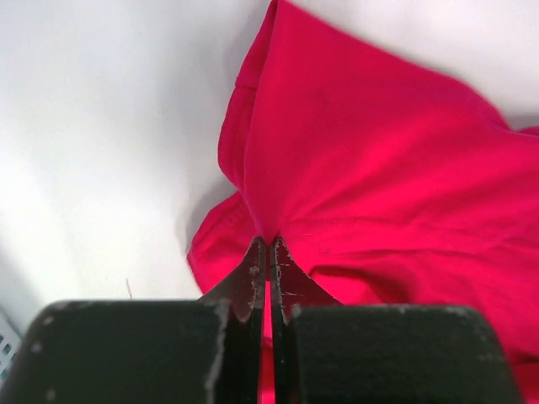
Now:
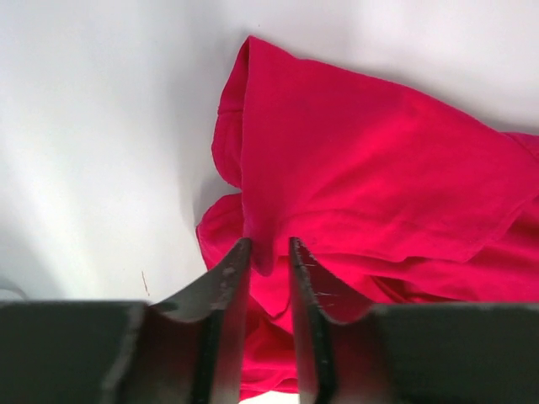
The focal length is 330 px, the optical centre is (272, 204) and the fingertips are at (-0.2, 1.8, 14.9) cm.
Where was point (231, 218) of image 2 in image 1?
[224, 226]
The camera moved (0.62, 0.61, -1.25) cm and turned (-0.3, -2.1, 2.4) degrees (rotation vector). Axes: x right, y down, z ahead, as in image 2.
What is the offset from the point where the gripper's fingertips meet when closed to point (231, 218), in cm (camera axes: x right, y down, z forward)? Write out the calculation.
Same point in image 1: (224, 226)
Lens distortion: small
Corrected for the turn = (224, 226) rotated by (0.3, 2.1, -2.4) degrees = (237, 226)
Disparity in y = 226 - 218 = 8 px, too small to triangulate
Depth by eye ≈ 20.5 cm
Right of the camera = (x - centre x) × depth / focal length = (231 - 272) × 20.5 / 330 = -2.5 cm
Down from the camera = (y - centre y) × depth / focal length = (218 - 204) × 20.5 / 330 = 0.9 cm
From the fingertips = (right, down, depth) - fingertips = (-2.5, 0.9, 20.5) - (-0.2, 1.8, 14.9) = (-2.3, -0.9, 5.6) cm
Between the fingers? no
